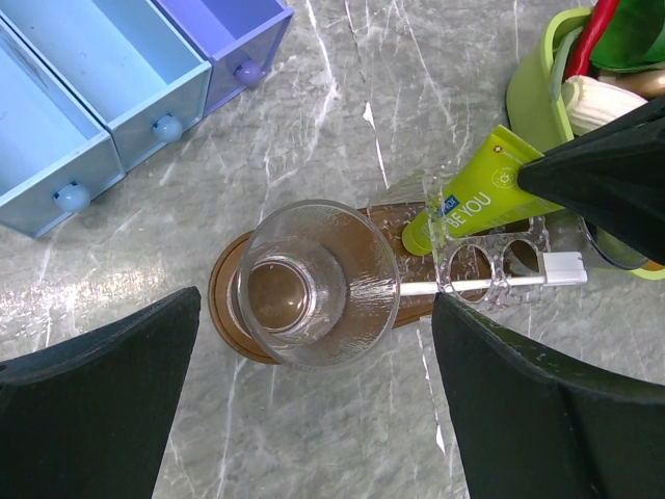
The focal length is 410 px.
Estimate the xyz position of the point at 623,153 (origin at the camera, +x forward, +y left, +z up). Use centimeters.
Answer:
(16.2, -11.8, 4.0)

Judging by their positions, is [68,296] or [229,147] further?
[229,147]

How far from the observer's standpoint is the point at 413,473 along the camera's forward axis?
13.45 inches

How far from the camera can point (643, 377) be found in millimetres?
464

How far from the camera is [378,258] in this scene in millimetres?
214

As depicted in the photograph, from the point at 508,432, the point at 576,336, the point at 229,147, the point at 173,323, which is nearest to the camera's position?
the point at 508,432

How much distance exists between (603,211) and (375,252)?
111 mm

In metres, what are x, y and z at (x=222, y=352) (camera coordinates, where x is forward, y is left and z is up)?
(0.302, 0.080, -0.075)

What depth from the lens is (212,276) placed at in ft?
0.924

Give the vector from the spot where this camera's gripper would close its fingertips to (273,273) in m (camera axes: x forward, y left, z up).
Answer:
(0.123, 0.032, 0.003)

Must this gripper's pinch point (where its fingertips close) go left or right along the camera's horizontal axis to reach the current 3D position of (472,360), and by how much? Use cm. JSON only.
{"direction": "right", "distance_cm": 4.3}

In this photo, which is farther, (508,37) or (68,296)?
(508,37)

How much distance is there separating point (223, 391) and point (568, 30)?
0.463 metres

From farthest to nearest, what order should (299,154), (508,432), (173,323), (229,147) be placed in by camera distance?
(299,154), (229,147), (173,323), (508,432)

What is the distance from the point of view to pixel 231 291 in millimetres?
279

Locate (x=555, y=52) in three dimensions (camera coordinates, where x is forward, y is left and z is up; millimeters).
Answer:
(384, -214, 191)

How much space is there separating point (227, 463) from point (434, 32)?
45.0cm

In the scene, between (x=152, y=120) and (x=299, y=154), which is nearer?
(x=152, y=120)

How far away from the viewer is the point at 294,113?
354 mm

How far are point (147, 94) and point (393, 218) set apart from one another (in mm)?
211

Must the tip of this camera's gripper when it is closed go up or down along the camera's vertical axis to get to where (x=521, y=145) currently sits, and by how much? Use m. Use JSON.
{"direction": "up", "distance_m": 0.071}

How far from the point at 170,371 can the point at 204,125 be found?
0.248 meters

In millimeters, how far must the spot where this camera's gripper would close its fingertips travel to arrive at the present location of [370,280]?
77

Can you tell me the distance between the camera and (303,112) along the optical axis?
1.173 ft

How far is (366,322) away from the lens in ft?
0.707

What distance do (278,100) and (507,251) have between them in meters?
0.223

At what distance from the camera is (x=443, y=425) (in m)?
0.359
